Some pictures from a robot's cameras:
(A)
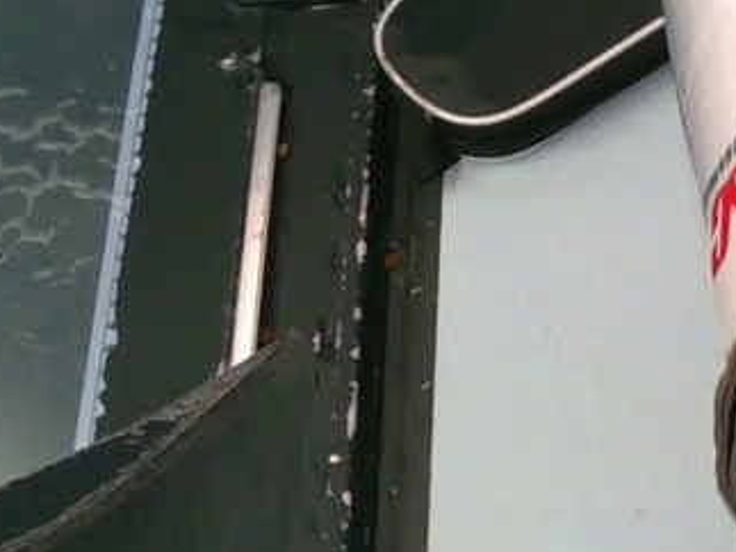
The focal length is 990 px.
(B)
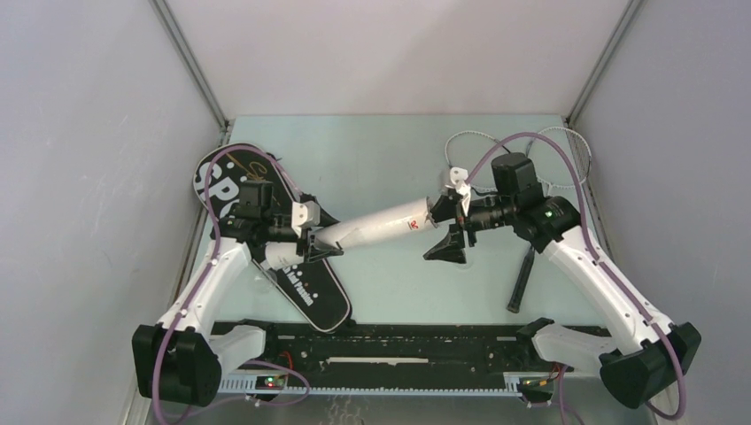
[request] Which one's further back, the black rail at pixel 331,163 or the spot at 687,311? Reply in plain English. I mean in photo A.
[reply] The black rail at pixel 331,163.
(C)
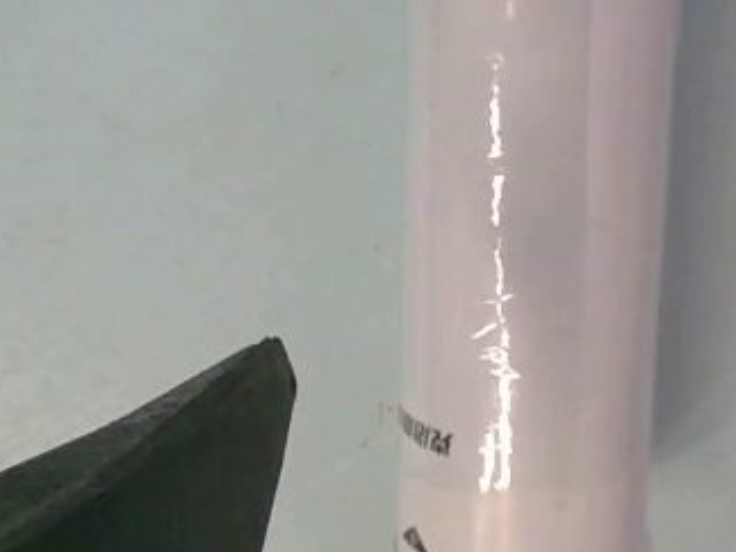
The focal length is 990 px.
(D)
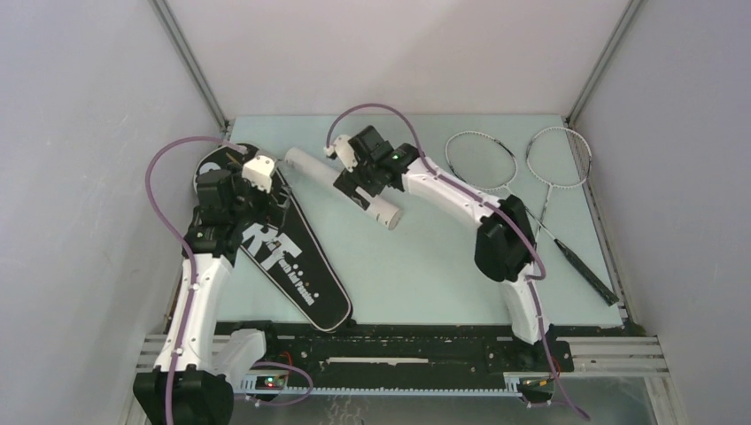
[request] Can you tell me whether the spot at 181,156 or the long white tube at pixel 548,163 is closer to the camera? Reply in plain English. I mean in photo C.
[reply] Going with the long white tube at pixel 548,163.
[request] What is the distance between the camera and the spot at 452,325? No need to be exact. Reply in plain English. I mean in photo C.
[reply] That's 222 mm.
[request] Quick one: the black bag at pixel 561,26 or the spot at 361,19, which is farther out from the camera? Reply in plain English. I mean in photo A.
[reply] the spot at 361,19
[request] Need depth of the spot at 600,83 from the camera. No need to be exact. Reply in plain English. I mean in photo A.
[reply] It's 426 mm away.
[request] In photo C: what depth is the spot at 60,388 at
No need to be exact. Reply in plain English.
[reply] Roughly 283 mm.
